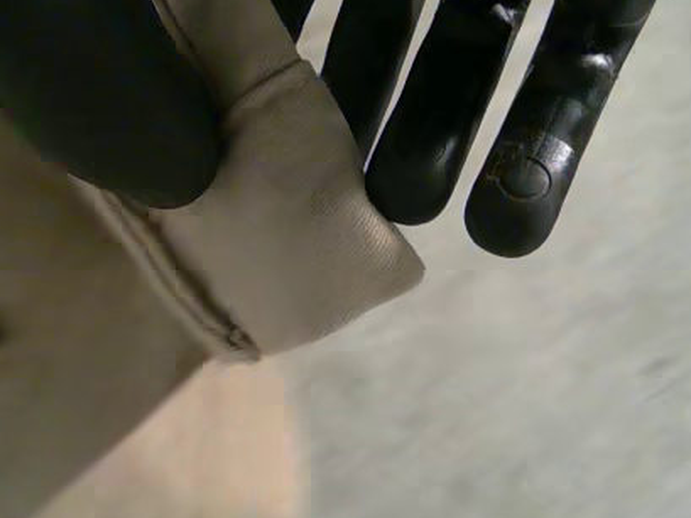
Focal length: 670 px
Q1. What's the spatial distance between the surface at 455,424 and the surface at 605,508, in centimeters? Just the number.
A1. 17

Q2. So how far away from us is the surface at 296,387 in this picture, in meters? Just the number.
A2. 0.59

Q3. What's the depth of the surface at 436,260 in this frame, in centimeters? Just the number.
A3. 66

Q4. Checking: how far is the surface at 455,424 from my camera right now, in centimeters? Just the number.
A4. 62

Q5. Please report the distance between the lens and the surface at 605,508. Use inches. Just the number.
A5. 25

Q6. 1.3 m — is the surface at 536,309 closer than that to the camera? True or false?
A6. true

